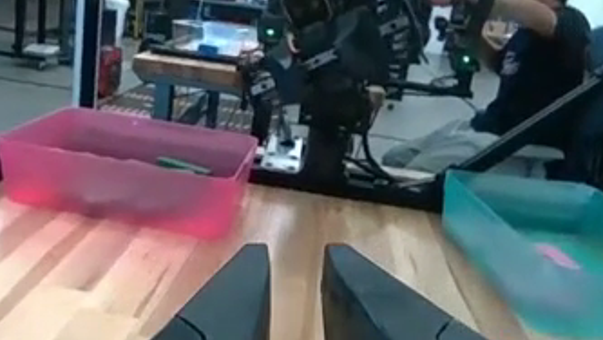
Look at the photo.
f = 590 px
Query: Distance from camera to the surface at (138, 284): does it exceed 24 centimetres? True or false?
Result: True
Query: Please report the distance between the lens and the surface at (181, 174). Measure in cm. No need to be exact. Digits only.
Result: 56
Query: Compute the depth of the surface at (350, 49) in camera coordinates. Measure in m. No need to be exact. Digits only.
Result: 0.57
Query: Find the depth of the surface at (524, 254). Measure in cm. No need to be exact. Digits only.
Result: 54
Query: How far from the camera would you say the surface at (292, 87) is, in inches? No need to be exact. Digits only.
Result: 24
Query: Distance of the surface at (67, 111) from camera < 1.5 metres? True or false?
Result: True
